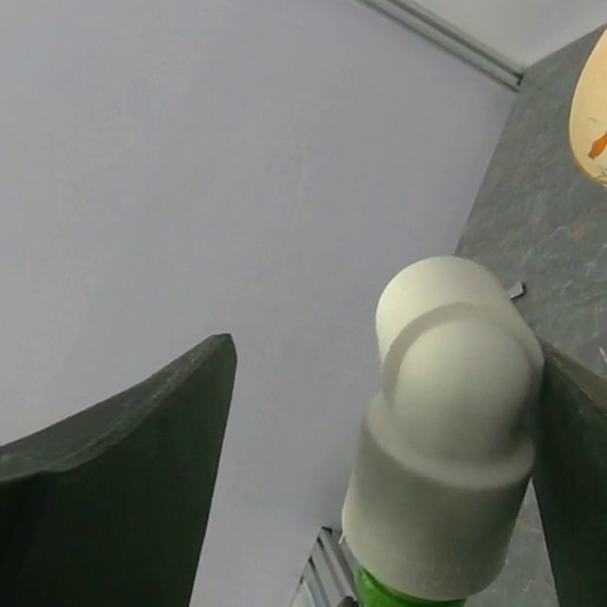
Suppose the white elbow fitting and a cup placed at the exact middle of the image trade positions. Which way does the cup travel, right or left?
[1] right
[2] left
Answer: [1] right
After a pan to centre the white elbow fitting that stops halfway, on which side of centre does the white elbow fitting remain, left or right?
[1] right
[2] left
Answer: [1] right
